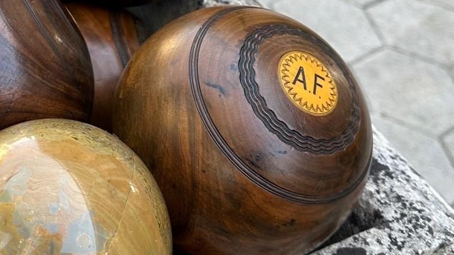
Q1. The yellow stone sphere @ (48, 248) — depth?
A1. Close to 0.493 m.

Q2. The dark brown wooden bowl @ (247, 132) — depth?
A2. Close to 0.531 m.

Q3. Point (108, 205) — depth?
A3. Close to 0.503 m.

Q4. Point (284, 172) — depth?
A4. Close to 0.528 m.

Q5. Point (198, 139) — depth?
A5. Close to 0.535 m.

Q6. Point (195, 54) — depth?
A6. Close to 0.548 m.

